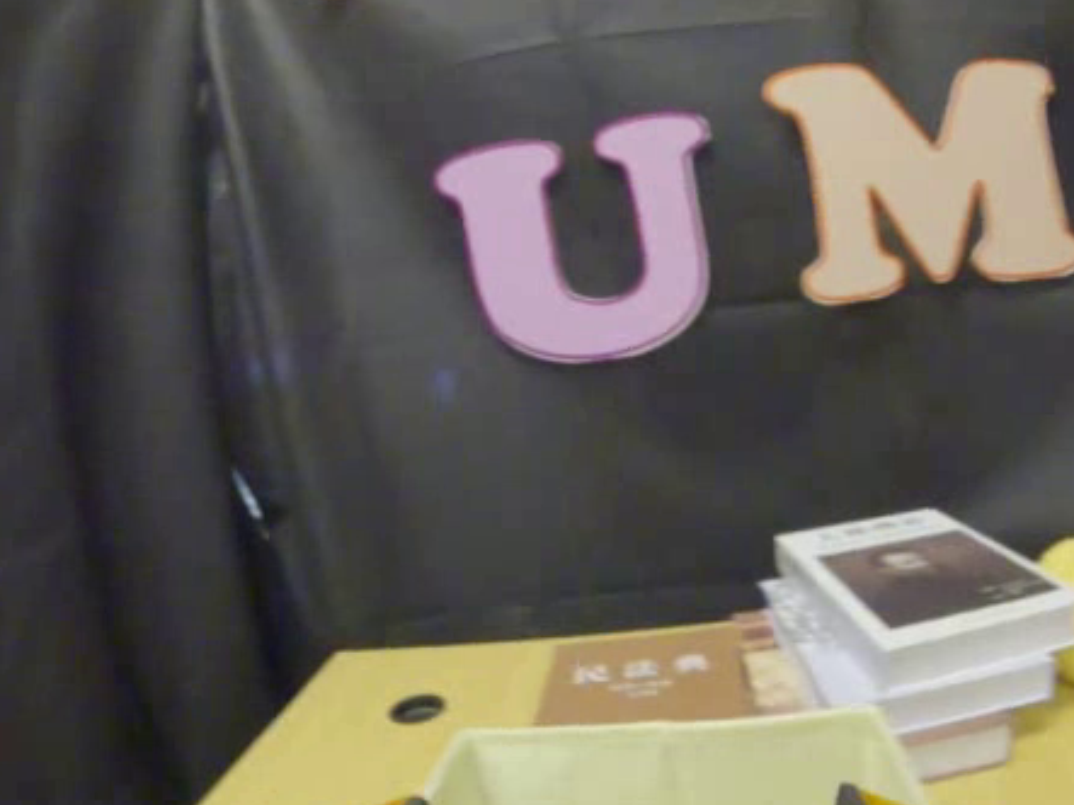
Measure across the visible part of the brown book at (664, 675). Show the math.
Actual size ≈ 18.1 cm
Opposite edges: (543, 688), (748, 667)
Apparent size = √((748 - 543)² + (688 - 667)²) = 206 px
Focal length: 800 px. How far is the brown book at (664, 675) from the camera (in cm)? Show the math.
Depth = focal length × actual size / apparent size = 800 × 18.1 / 206 = 70.3 cm
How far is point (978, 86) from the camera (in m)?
0.806
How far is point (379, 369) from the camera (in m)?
0.944
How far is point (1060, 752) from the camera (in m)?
0.500
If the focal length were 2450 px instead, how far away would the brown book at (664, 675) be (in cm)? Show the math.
Depth = focal length × actual size / apparent size = 2450 × 18.1 / 206 = 215.3 cm
